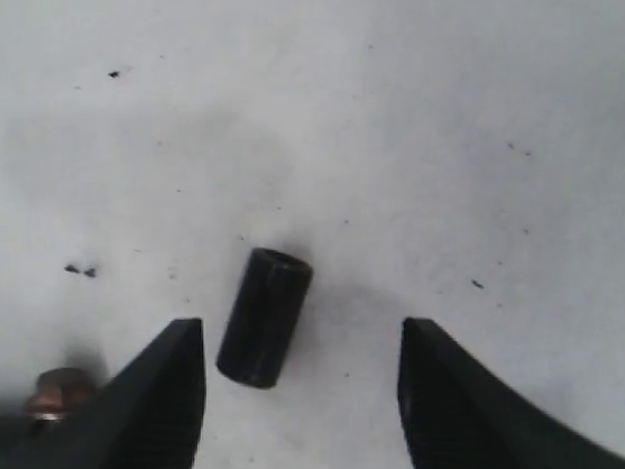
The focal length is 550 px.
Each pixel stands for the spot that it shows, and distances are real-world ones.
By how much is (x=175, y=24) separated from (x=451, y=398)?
0.13m

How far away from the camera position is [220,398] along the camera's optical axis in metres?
0.16

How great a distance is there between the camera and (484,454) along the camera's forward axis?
7.5cm

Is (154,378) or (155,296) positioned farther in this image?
(155,296)

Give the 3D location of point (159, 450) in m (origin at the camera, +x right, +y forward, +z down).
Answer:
(-0.024, 0.088, 0.034)

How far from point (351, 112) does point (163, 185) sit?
2.35 inches

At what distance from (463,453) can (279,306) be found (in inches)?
2.75

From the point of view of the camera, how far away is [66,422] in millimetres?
78

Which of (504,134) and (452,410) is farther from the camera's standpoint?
(504,134)

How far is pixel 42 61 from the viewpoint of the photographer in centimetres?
17.1

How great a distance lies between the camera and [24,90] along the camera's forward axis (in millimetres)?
172

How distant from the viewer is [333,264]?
15.3cm

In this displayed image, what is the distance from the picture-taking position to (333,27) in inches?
5.96

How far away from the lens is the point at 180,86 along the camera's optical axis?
0.16m

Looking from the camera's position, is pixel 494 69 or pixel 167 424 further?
pixel 494 69

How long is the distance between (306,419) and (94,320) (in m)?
0.07

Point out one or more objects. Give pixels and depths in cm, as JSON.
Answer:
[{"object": "black sleeve", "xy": [264, 318], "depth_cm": 14.5}]

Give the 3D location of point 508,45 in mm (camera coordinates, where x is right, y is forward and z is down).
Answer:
(50, 142, -48)
